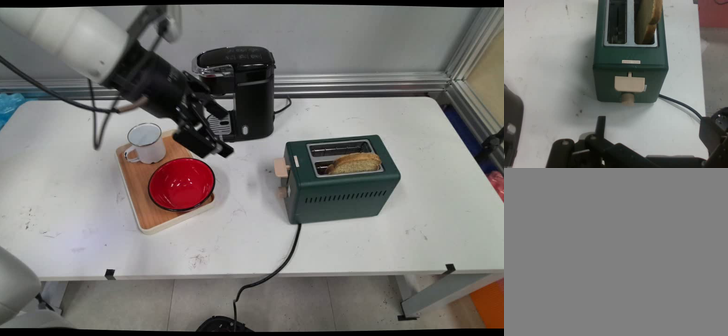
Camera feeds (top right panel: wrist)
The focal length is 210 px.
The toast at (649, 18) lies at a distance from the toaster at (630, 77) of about 4.2 inches.
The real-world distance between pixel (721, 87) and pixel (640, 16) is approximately 35.1 inches.
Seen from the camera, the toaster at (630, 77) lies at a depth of 14.2 inches.
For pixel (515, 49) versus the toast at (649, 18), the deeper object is pixel (515, 49).
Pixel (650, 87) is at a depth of 16.0 inches.
